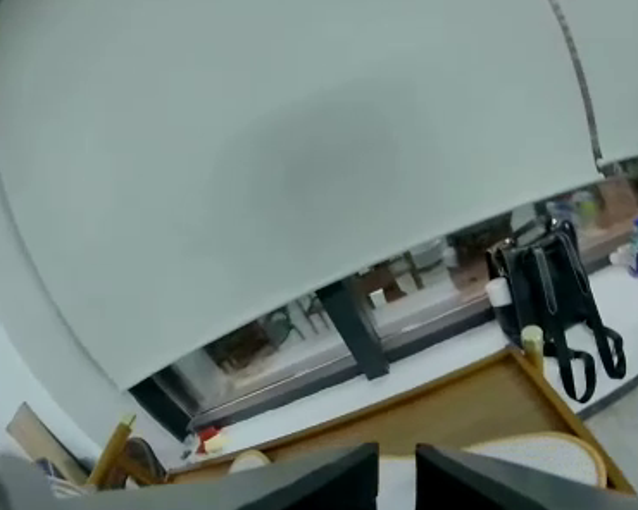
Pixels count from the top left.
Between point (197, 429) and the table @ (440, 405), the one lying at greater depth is point (197, 429).
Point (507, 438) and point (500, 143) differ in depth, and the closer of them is point (507, 438).
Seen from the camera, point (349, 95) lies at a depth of 55.1 centimetres.
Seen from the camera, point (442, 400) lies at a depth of 25.5 centimetres.
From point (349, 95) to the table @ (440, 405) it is 61.1 centimetres.
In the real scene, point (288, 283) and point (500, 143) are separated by 61.4 centimetres, point to point.
